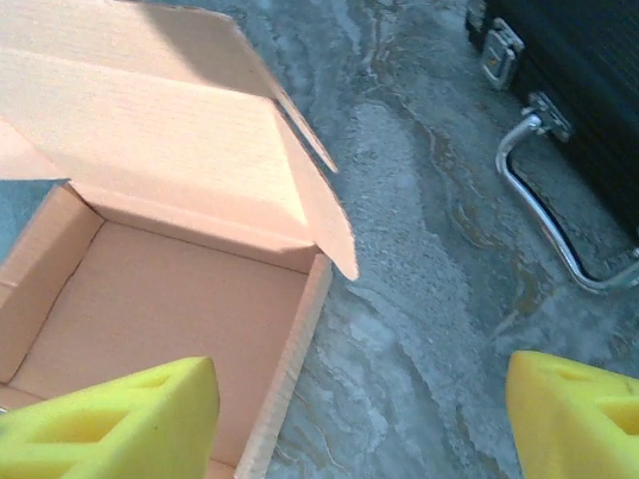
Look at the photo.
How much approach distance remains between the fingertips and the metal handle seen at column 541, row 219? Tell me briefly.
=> 15.7 cm in the pointing direction.
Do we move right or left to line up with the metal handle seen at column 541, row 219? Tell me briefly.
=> Looks like right.
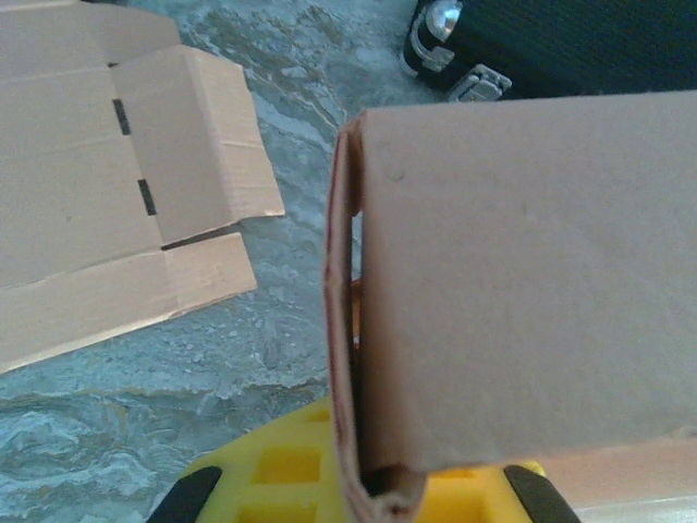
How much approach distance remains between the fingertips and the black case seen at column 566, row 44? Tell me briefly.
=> 22.4 cm in the pointing direction.
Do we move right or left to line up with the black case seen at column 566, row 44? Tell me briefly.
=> Looks like right.
